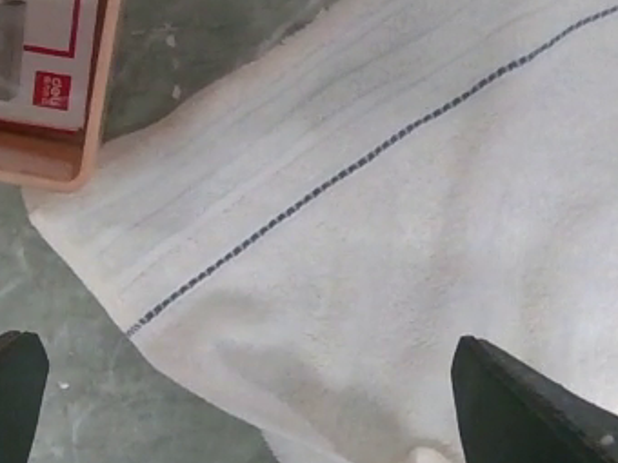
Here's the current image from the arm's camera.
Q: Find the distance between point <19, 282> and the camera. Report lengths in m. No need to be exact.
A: 0.25 metres from the camera.
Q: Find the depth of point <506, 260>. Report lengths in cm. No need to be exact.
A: I'd estimate 29 centimetres.
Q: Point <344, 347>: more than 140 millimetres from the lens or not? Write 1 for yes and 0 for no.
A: 1
